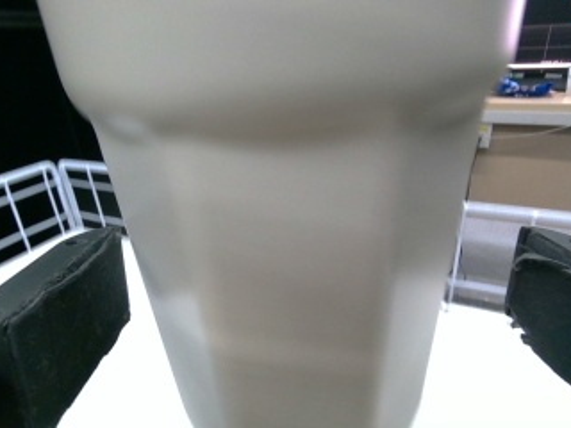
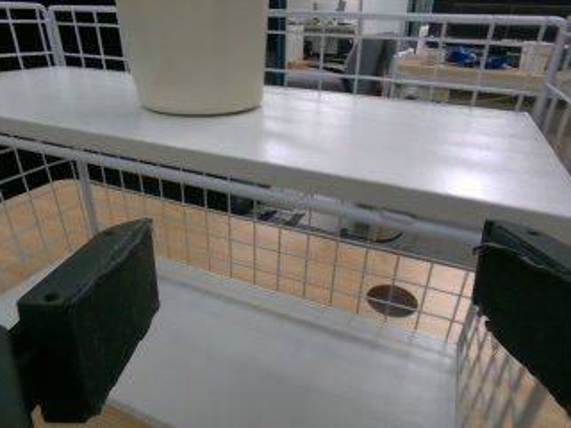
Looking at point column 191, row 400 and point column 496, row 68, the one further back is point column 496, row 68.
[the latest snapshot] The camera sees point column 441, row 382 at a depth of 0.3 meters.
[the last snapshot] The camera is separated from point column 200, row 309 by 0.3 meters.
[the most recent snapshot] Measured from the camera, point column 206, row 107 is 0.2 meters away.
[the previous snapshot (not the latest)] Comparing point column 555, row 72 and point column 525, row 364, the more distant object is point column 555, row 72.
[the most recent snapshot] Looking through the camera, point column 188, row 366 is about 0.3 meters away.
